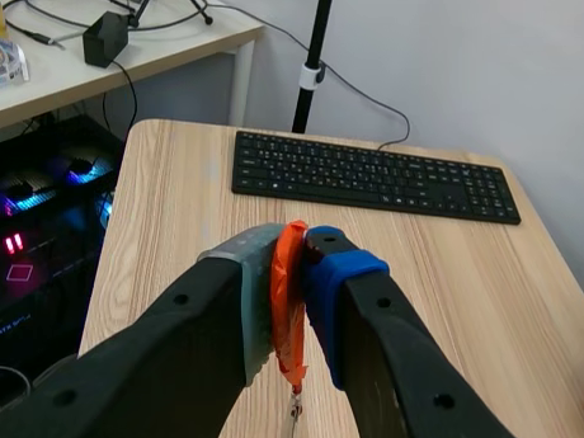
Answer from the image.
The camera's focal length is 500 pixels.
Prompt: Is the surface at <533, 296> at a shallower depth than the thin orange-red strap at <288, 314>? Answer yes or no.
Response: no

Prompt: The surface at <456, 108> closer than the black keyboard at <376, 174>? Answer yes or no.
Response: no

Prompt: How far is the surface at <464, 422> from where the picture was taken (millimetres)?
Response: 60 millimetres

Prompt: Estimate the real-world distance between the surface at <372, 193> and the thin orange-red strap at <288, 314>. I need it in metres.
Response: 0.56 metres

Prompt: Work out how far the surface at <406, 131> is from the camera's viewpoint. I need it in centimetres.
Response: 90 centimetres

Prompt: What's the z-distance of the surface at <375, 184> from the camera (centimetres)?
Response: 68 centimetres

